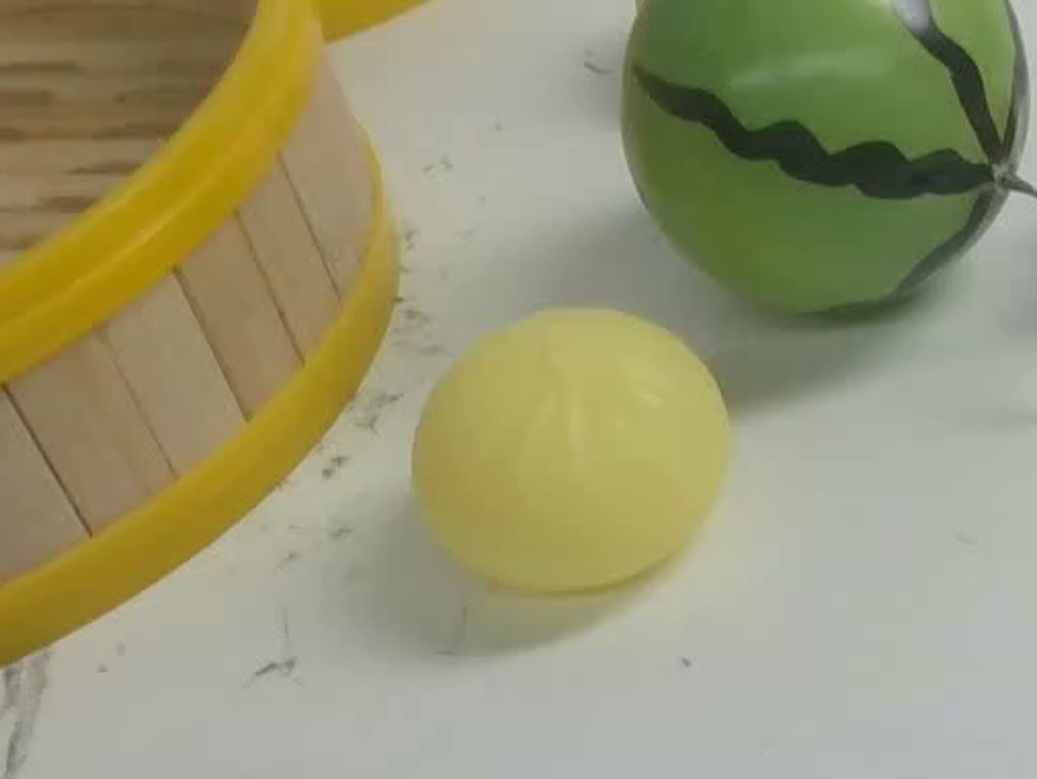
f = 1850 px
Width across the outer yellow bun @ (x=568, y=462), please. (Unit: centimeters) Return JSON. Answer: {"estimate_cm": 5.4}
